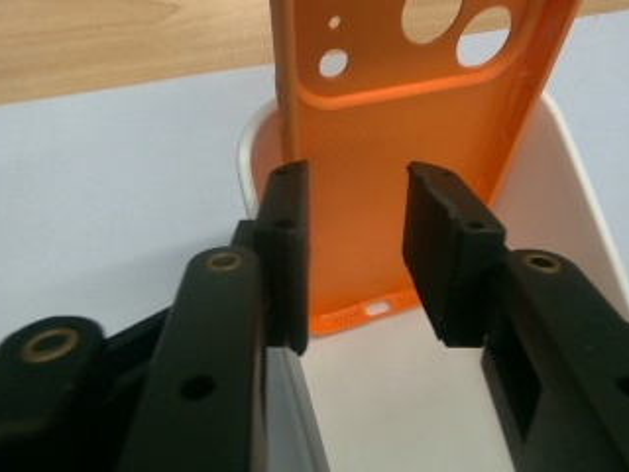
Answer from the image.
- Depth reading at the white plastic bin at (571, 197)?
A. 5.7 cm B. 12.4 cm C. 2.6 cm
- B.
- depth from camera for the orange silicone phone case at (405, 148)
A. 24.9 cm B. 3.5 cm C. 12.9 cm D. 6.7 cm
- C.
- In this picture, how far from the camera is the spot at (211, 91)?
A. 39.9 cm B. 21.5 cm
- B.
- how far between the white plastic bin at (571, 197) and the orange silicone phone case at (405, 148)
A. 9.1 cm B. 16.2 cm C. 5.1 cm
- C.
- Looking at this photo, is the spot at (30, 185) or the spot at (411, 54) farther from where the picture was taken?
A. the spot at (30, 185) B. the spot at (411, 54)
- A.
